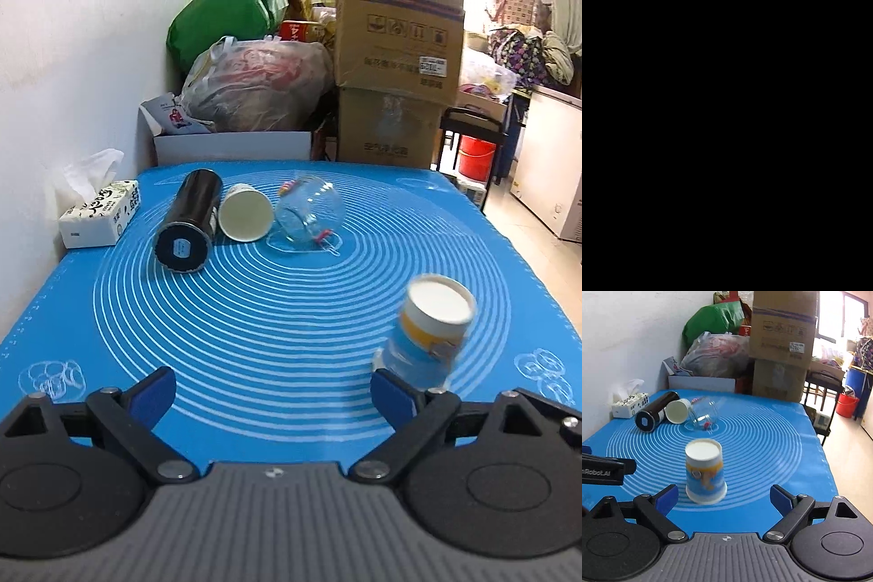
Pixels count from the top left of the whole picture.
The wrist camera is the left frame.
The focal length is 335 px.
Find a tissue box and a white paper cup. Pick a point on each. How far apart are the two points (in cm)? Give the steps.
Tissue box: at (102, 213), depth ≈ 40.3 cm
White paper cup: at (246, 212), depth ≈ 41.0 cm
Offset in the image plane ≈ 20.0 cm
Depth offset = 41.0 - 40.3 = 0.7 cm
Straight-line distance = sqrt(offset in the image plane^2 + depth offset^2) = sqrt(20.0^2 + 0.7^2) = 20.0 cm
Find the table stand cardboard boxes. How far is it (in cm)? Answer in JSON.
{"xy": [395, 84], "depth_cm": 55.3}
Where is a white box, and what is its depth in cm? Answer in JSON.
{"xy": [228, 146], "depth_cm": 68.7}
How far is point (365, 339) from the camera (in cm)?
29.9
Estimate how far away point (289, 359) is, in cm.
28.4
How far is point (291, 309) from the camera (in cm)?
33.3
